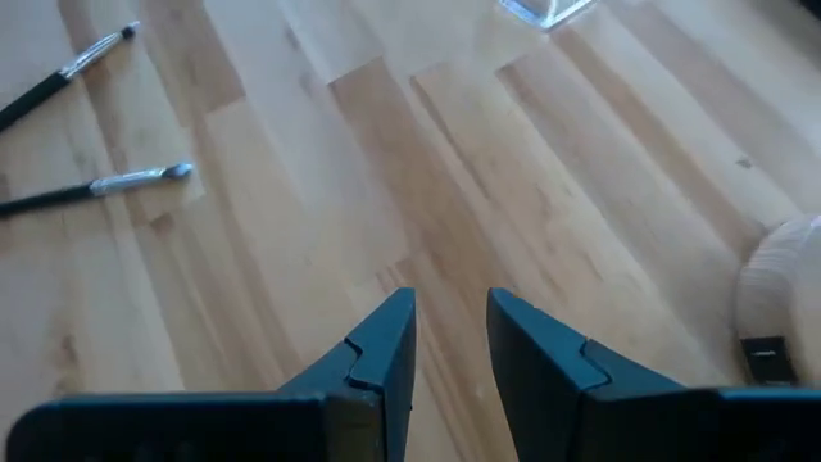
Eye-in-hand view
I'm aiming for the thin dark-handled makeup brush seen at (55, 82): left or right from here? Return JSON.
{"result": "left"}
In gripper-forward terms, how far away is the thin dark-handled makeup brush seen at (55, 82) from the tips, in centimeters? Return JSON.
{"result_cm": 17.7}
